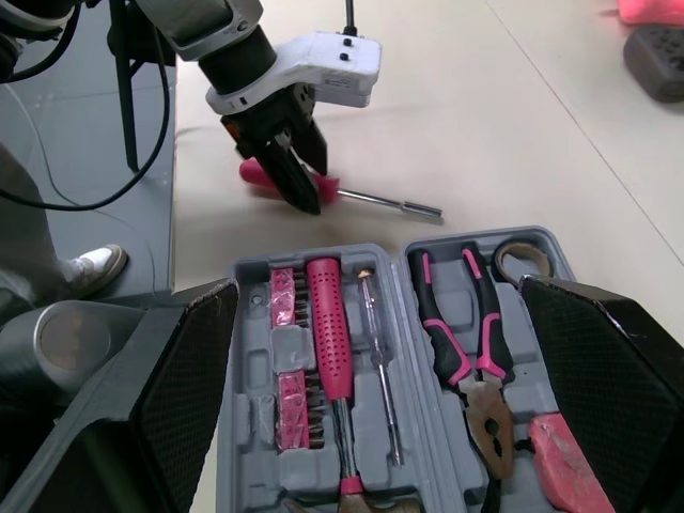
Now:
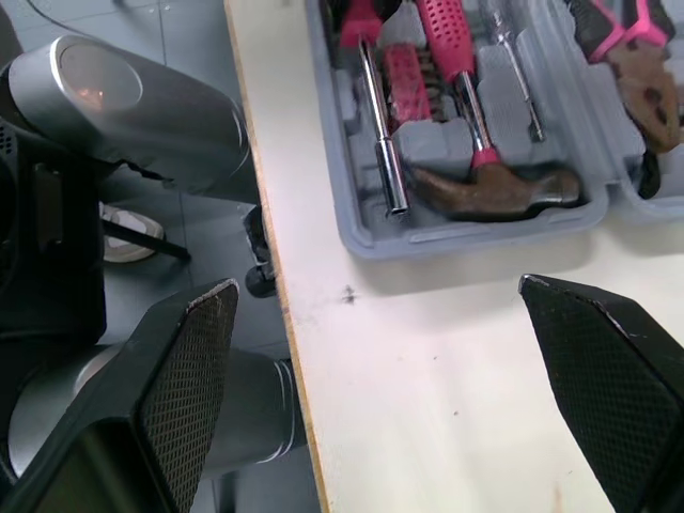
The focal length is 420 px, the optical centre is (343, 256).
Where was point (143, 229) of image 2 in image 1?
hidden
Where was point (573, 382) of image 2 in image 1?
on the gripper
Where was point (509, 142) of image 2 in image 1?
[370, 470]
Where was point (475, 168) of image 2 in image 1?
[341, 495]
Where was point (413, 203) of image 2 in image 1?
out of view
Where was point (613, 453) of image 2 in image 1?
on the gripper
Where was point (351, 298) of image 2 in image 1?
out of view
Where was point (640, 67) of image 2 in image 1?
[483, 398]
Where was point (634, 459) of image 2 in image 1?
on the gripper
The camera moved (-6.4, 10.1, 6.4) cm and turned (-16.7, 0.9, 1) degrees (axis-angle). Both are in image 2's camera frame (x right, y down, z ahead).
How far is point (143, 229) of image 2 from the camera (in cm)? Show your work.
In image 1: hidden, so can't triangulate
Depth by eye ≈ 89.5 cm
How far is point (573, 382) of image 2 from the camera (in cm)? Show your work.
In image 1: it moves with the camera, so can't triangulate
Depth by eye ≈ 8.1 cm
